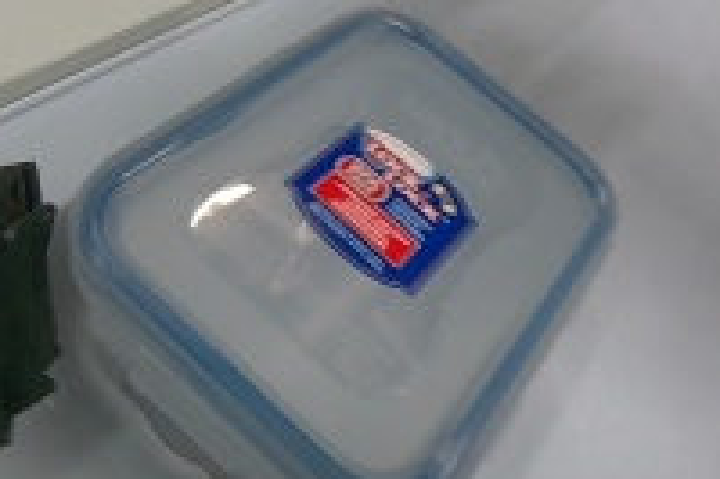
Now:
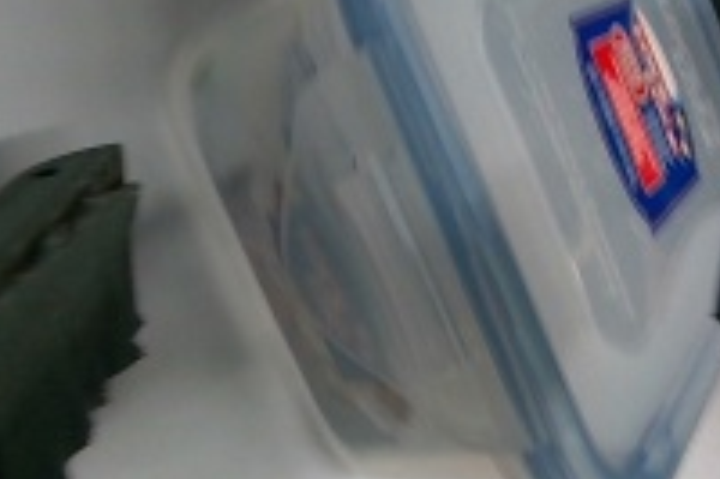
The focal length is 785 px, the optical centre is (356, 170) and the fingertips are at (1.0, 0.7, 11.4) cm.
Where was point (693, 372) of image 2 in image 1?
[495, 379]
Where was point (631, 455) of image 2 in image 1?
[423, 466]
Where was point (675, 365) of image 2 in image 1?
[465, 381]
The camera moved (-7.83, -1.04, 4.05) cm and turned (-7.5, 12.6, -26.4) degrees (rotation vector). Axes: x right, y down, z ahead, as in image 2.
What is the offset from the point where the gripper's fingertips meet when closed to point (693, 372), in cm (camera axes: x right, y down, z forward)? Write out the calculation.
Match in image 1: (495, 379)
Lens distortion: small
Without the rotation = (495, 379) rotated by (7.5, -12.6, 26.4) degrees = (244, 275)
Parallax in x = 244 - 693 = -449 px
Pixels from centre = 244 - 356 = -112 px
Depth = (focal length * move right - pixels from centre * move ahead) / parallax = (785 * (-7.83) - (-112) * 4.05) / (-449) = (-6146.55 - (-453.6)) / (-449) = -5692.95 / (-449) = 12.7 cm
Right of the camera = (x - centre x) * depth / focal length = (693 - 356) * 12.7 / 785 = 5.5 cm
Down from the camera = (y - centre y) * depth / focal length = (372 - 170) * 12.7 / 785 = 3.3 cm
Offset = (right, down, depth) - fingertips = (5.5, 3.3, 12.7) - (1.0, 0.7, 11.4) = (4.5, 2.6, 1.3) cm
Between the fingers? no
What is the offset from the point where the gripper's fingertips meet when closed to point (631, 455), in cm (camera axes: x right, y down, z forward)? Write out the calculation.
Match in image 1: (423, 466)
Lens distortion: small
Without the rotation = (423, 466) rotated by (7.5, -12.6, 26.4) degrees = (142, 322)
Parallax in x = 142 - 631 = -489 px
Pixels from centre = 142 - 356 = -214 px
Depth = (focal length * move right - pixels from centre * move ahead) / parallax = (785 * (-7.83) - (-214) * 4.05) / (-489) = (-6146.55 - (-866.7)) / (-489) = -5279.85 / (-489) = 10.8 cm
Right of the camera = (x - centre x) * depth / focal length = (631 - 356) * 10.8 / 785 = 3.8 cm
Down from the camera = (y - centre y) * depth / focal length = (455 - 170) * 10.8 / 785 = 3.9 cm
Offset = (right, down, depth) - fingertips = (3.8, 3.9, 10.8) - (1.0, 0.7, 11.4) = (2.8, 3.2, -0.6) cm
Between the fingers? no
